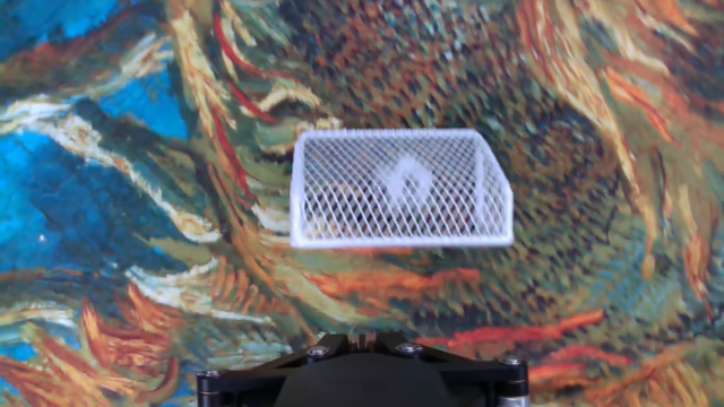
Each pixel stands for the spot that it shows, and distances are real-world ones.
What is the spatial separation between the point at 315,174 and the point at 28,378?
21.2cm

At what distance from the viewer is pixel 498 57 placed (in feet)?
1.013

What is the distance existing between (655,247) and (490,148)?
13.2 cm

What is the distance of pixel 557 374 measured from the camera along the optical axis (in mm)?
332

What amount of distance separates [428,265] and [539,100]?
122mm

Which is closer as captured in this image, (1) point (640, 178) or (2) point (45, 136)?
(2) point (45, 136)

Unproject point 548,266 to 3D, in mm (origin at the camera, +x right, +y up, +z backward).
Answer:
(115, -35, -325)

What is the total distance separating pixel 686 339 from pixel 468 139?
19.8 centimetres

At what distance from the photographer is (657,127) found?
321mm

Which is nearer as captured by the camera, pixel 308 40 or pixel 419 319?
pixel 308 40

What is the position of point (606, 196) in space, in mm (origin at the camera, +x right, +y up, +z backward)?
(151, 9, -323)

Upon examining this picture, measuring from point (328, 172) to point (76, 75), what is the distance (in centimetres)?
15.4

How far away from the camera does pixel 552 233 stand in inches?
12.71

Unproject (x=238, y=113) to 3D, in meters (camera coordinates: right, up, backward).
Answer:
(-0.075, 0.057, -0.300)

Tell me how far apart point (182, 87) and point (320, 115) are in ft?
0.265

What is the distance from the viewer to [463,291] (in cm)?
32.2

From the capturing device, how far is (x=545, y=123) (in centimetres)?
31.5

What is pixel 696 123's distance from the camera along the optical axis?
0.322m

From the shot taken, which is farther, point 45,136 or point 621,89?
point 621,89

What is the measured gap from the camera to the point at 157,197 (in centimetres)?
30.3

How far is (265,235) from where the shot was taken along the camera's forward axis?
0.310 metres
